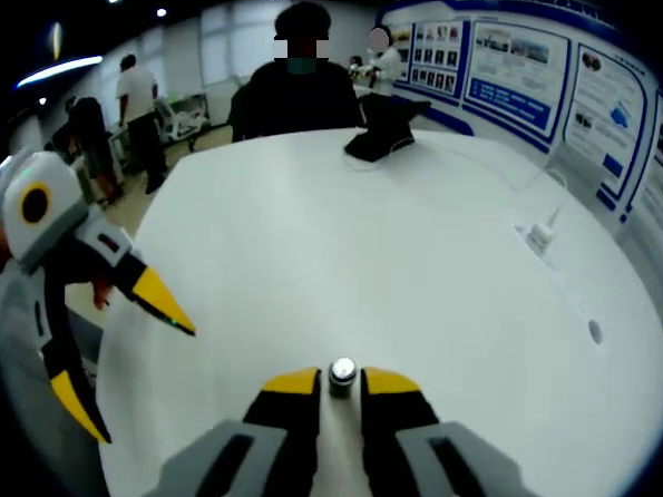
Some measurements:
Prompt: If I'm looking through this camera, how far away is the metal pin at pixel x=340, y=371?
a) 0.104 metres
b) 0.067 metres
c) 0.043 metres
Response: a

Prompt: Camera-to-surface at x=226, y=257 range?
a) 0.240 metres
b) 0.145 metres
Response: a

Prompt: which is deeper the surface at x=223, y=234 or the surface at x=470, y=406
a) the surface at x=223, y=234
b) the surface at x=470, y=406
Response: a

